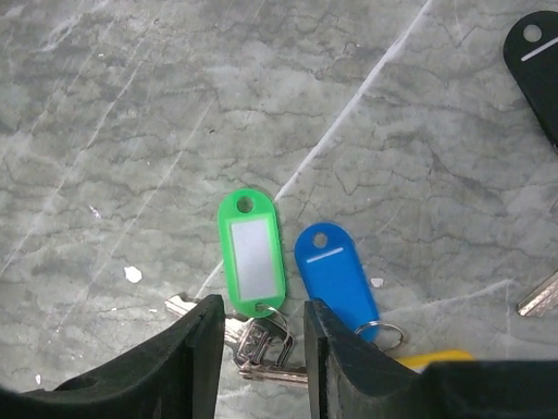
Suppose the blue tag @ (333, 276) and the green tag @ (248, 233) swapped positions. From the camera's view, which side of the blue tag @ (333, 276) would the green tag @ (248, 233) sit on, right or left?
right

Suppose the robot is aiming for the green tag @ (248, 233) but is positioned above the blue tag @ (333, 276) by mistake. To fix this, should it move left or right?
left

